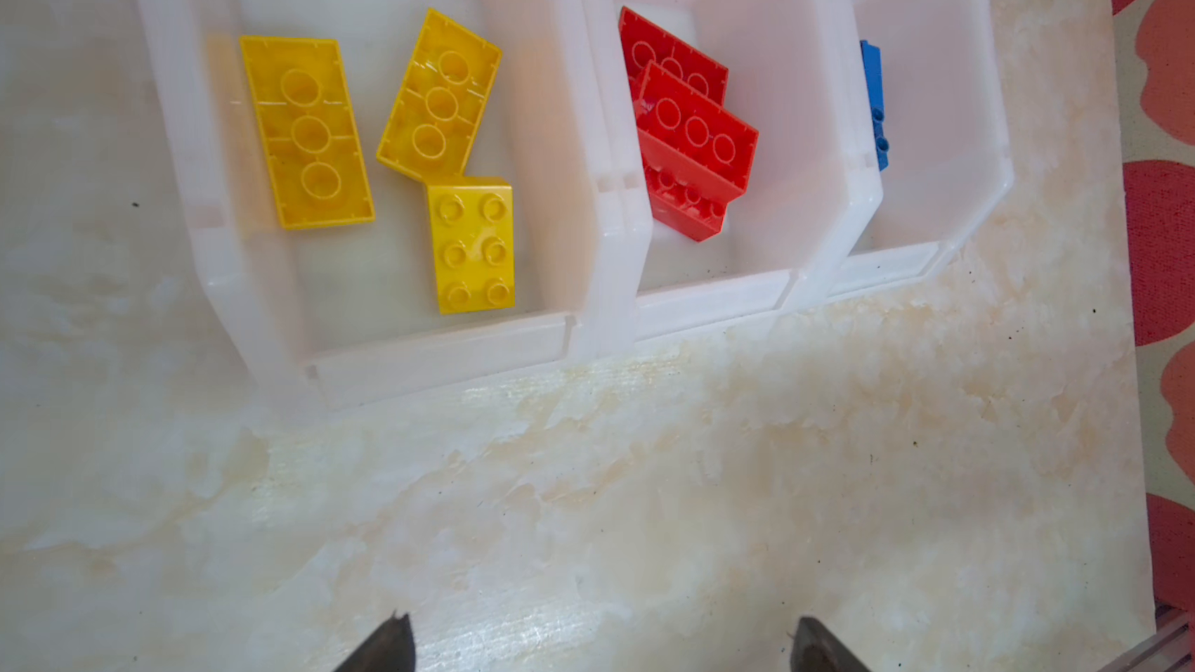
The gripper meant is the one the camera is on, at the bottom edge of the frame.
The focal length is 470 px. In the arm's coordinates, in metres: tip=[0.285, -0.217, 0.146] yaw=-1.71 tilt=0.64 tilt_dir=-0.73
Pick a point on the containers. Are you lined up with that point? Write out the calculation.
Containers: pixel (440, 357)
Going straight down, the gripper lands at: (484, 505)
Offset right in the image: about -0.023 m
Offset up in the image: about 0.060 m
Image right, in the arm's axes = (cos(yaw), sin(yaw)) = (cos(-1.71), sin(-1.71)) = (-0.139, -0.990)
Image up, in the arm's axes = (-sin(yaw), cos(yaw)) = (0.990, -0.139)
Move = offset right * image right + offset up * image up = -0.023 * (-0.139, -0.990) + 0.060 * (0.990, -0.139) = (0.063, 0.014) m
Target = tip + move = (0.285, -0.217) + (0.063, 0.014) = (0.348, -0.203) m
Distance to move = sqrt(0.063^2 + 0.014^2) = 0.065 m
Lined up (within 0.02 m)? 0.065 >= 0.02, so no
